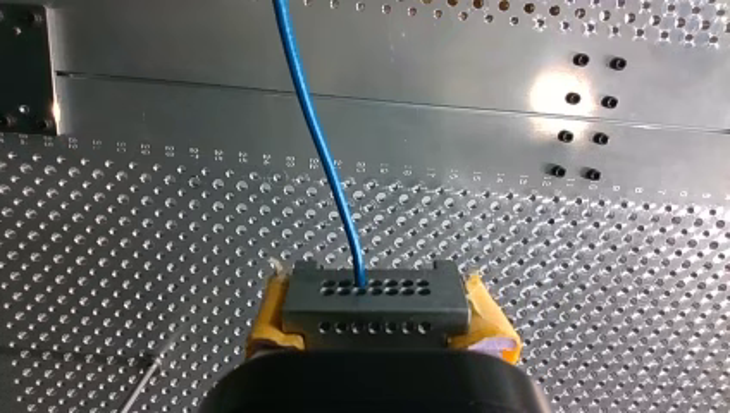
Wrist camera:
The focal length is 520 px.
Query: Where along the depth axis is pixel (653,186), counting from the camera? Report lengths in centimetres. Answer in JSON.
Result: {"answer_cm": 44.6}
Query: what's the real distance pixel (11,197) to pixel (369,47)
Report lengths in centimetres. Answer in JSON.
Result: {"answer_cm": 32.8}
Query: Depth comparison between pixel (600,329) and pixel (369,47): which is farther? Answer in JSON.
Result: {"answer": "pixel (600,329)"}
